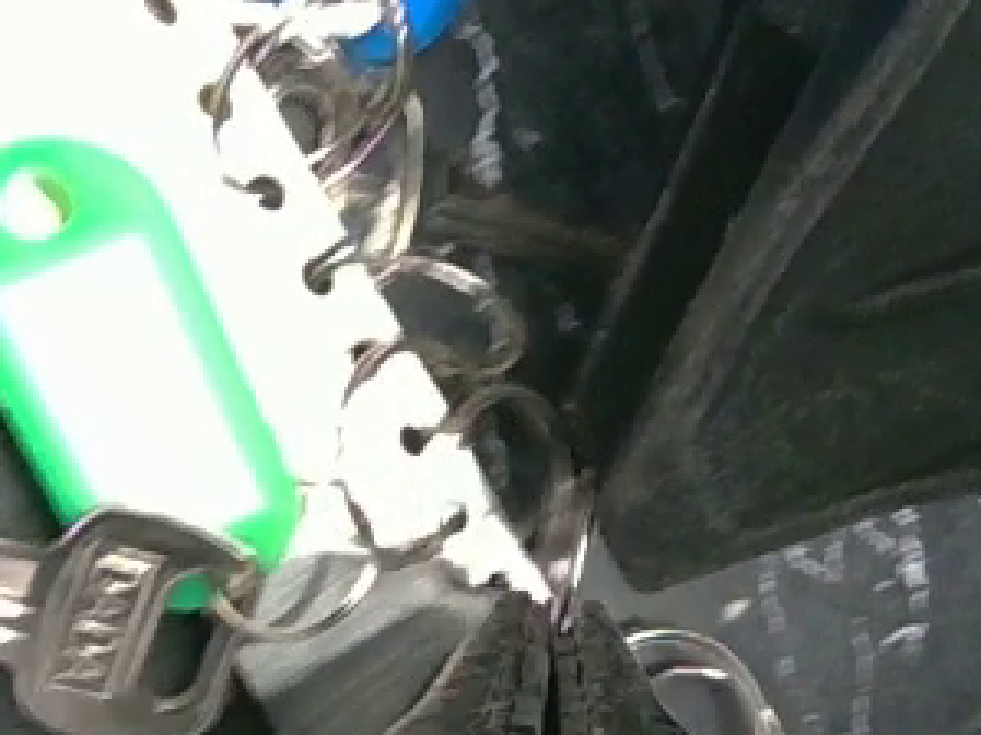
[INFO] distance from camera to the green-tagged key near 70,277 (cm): 13
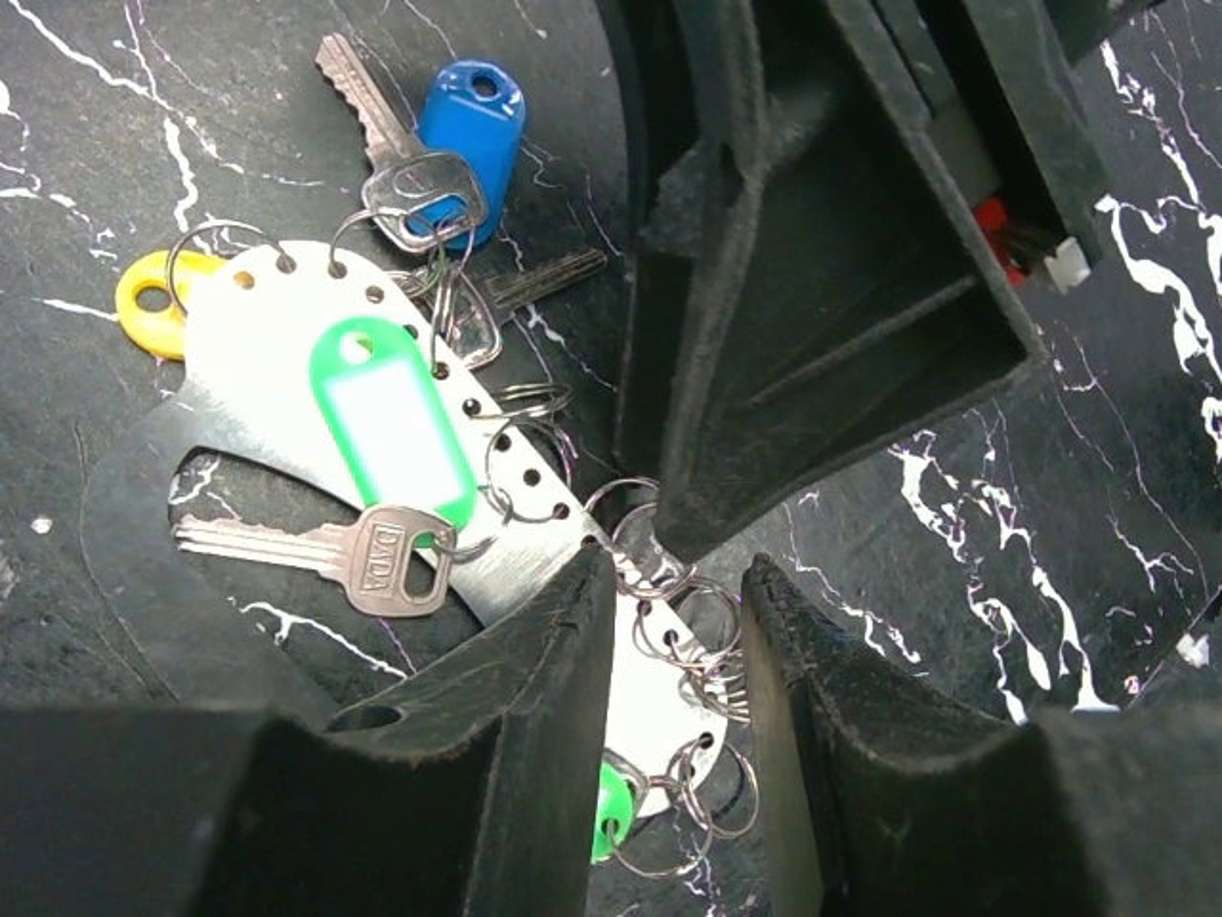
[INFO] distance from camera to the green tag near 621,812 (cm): 18
